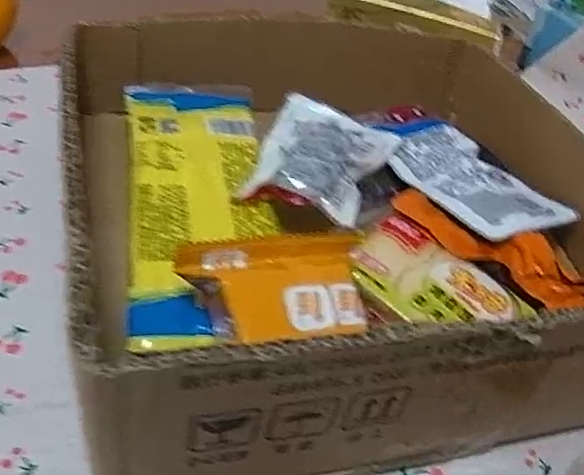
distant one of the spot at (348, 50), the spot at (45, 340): the spot at (348, 50)
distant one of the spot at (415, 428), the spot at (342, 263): the spot at (342, 263)
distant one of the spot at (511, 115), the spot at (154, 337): the spot at (511, 115)
